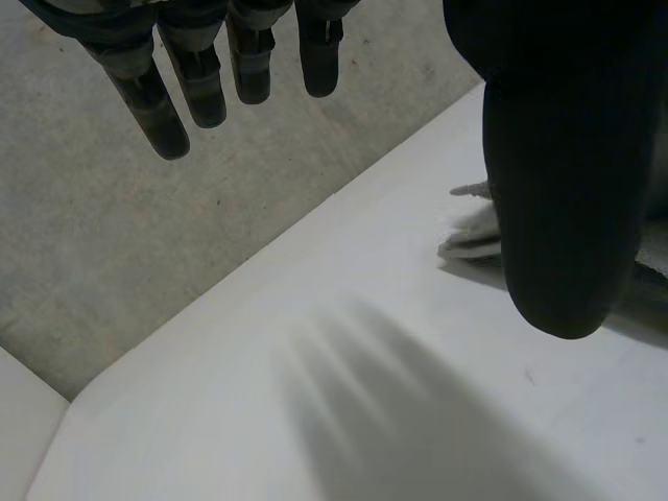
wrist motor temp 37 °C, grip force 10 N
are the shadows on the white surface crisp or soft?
soft and blurry
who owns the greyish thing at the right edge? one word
Unknown
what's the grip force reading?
10 N
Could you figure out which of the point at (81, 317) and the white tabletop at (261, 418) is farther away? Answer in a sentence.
The point at (81, 317) is further away.
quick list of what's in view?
black robot fingers, white surface, grey floor, greyish object at right
